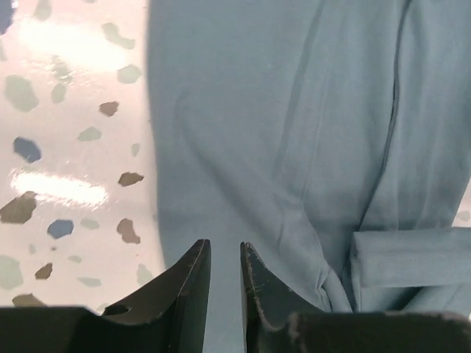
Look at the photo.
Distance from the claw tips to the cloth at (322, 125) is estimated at 12 centimeters.
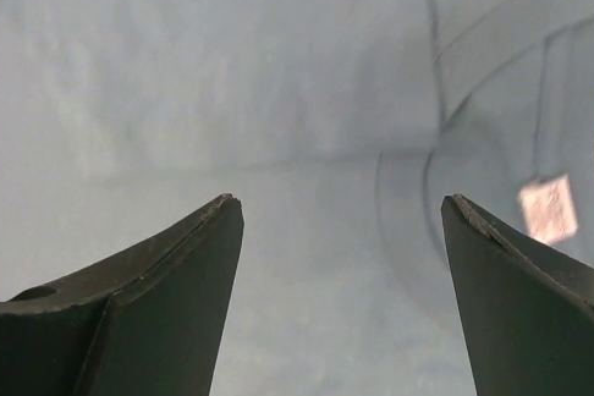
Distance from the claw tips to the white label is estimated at 11 centimeters.
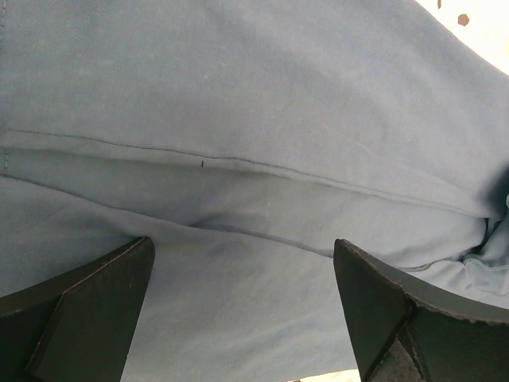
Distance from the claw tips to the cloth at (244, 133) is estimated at 6 centimeters.
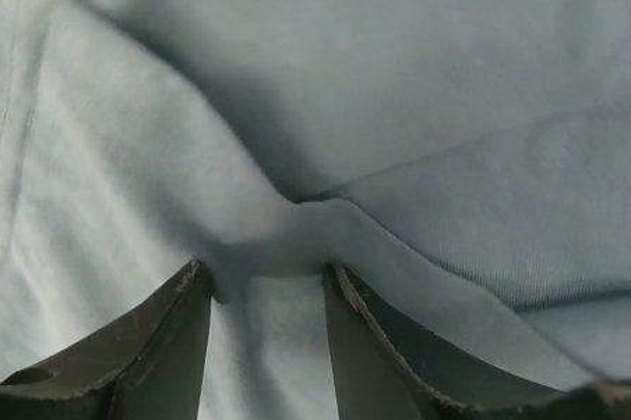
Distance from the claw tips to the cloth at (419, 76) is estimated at 6 centimeters.
